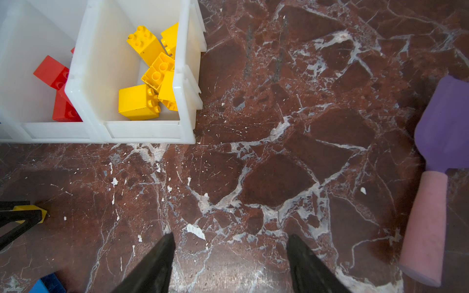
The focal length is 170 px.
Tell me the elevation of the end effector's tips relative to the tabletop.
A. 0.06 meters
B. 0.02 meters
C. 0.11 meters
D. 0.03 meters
C. 0.11 meters
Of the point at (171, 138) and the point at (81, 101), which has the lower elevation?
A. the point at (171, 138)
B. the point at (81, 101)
A. the point at (171, 138)
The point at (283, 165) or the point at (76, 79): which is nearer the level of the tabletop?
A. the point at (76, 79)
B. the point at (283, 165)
B. the point at (283, 165)
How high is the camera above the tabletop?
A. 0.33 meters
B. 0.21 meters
B. 0.21 meters
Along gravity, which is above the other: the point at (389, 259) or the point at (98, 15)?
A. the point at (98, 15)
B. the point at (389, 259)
A. the point at (98, 15)
